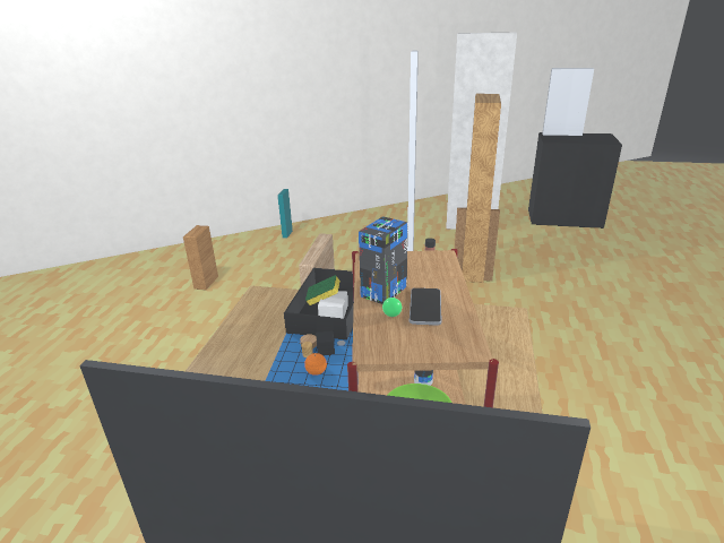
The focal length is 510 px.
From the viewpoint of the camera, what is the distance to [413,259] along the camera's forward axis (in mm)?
1366

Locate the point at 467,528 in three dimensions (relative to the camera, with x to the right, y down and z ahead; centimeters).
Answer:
(22.1, 53.8, 107.0)

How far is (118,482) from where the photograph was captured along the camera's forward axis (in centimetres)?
199.9

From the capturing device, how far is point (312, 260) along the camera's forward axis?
2.912m

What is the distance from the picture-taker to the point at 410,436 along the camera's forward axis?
0.974 metres

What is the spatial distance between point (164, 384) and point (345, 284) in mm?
881

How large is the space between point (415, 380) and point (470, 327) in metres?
0.333

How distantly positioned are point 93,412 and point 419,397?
175.7 cm

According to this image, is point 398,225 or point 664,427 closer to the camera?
point 398,225

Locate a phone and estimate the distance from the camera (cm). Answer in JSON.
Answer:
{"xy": [425, 307], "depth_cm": 114.6}

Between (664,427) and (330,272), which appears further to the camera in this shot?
(664,427)

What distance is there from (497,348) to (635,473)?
3.165 feet

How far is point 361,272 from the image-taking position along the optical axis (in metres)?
1.170

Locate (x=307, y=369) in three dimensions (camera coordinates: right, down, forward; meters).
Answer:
(-0.152, 0.270, 1.414)

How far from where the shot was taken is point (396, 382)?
4.500 feet

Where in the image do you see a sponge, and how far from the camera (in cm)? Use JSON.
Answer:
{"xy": [322, 290], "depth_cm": 166.4}

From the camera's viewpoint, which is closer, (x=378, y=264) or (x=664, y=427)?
(x=378, y=264)

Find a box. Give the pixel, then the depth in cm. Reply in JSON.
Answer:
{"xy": [382, 259], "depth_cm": 111.7}

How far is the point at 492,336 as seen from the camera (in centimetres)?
157.2

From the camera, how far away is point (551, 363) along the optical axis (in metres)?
2.555

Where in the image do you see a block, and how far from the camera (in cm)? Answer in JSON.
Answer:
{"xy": [325, 343], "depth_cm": 148.9}
